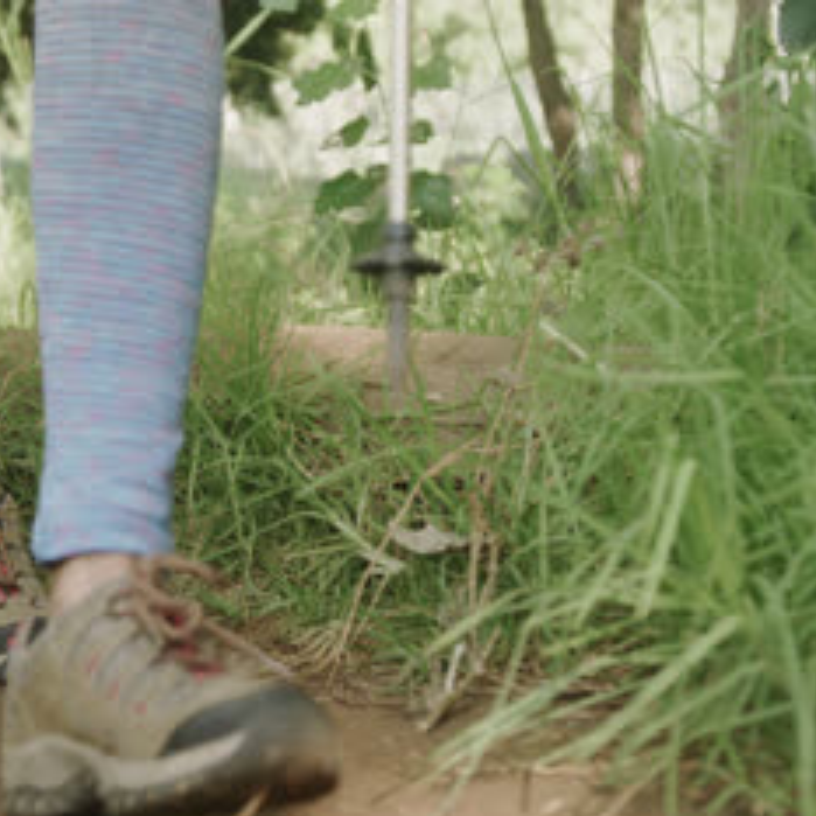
Q1. Taking 50 cm as the threshold, is the spot at pixel (57, 674) beyond it from the camera? True or false?
A1. true

Q2. How far away from the viewer does the shoelace at pixel (183, 614) sit? Use a full sentence.
A2. The range from the camera to the shoelace at pixel (183, 614) is 117.9 cm.

Q3. Say which is nearer to the lens: the boot sole at pixel (159, 779) or the spot at pixel (719, 194). Use a full sentence.
A3. Of the boot sole at pixel (159, 779) and the spot at pixel (719, 194), nearest the camera position is the boot sole at pixel (159, 779).

Q4. Find the depth of the hiking boot at pixel (155, 712). Use a full sentence.
A4. The camera is separated from the hiking boot at pixel (155, 712) by 113.1 cm.

Q5. Distance from camera to the spot at pixel (162, 239): does it exceed 59 cm? True or false?
A5. true

